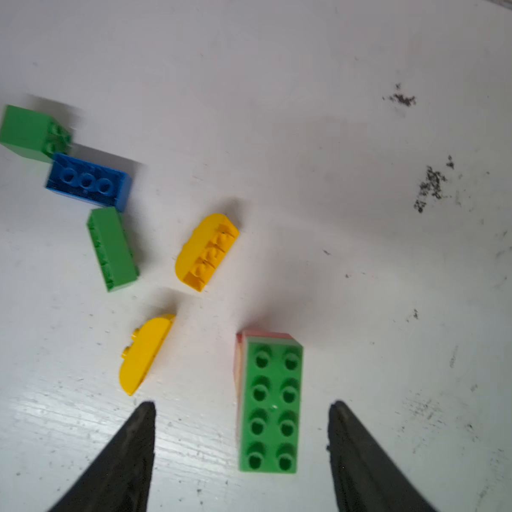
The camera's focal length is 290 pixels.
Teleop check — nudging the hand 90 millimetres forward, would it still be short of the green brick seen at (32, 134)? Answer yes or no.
Yes
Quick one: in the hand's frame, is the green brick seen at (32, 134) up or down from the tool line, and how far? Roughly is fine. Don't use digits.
Up: sixty-three millimetres
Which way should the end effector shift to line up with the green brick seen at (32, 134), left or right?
Left
